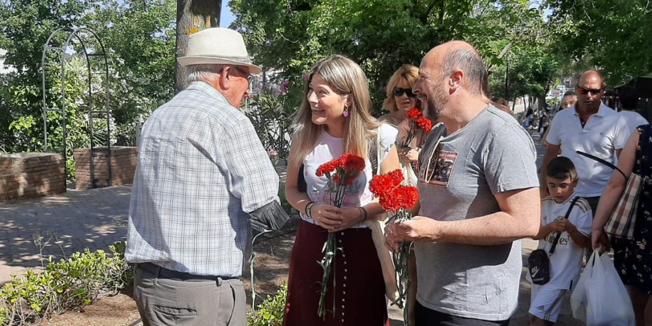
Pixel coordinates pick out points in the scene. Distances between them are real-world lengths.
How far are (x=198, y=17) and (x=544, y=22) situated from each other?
14.9 m

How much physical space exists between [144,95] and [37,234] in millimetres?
12790

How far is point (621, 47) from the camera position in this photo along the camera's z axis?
15.0 meters

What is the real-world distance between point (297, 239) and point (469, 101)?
4.22 ft

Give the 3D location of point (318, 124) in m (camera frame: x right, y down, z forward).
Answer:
(-0.03, -0.19, 2.98)

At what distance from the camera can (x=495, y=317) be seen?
2.12 metres

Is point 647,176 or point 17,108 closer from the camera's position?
point 647,176

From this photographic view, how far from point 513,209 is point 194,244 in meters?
1.16

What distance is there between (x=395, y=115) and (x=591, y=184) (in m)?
1.62

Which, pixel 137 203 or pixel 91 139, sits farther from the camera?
pixel 91 139

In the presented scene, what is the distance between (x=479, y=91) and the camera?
2.16m

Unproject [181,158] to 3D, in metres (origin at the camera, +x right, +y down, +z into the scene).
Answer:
(-0.53, -0.02, 2.28)

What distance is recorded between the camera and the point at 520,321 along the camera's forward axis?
4.71 metres

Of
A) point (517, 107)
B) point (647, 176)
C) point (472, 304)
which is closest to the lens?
point (472, 304)

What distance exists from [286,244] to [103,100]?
12019 mm

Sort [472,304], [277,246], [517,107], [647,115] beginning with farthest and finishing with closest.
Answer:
[517,107] > [647,115] > [277,246] > [472,304]

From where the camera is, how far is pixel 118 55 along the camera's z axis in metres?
25.3

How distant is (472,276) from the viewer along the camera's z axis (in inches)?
83.1

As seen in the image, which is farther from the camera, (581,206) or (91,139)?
(91,139)

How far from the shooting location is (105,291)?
524 centimetres

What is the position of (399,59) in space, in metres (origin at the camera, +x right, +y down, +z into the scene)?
(1.22, -1.71, 10.11)

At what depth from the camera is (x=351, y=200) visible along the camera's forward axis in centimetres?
288

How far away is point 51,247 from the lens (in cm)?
727
